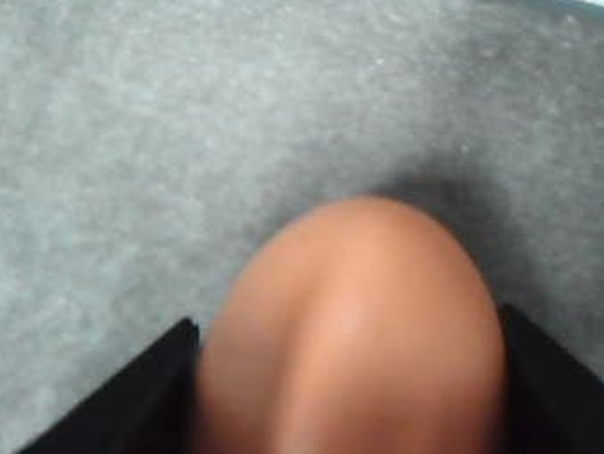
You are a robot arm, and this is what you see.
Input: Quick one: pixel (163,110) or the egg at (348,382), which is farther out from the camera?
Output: pixel (163,110)
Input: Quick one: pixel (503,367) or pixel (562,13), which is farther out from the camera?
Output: pixel (562,13)
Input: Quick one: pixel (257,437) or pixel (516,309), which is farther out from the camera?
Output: pixel (516,309)
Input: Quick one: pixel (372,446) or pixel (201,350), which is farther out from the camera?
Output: pixel (201,350)
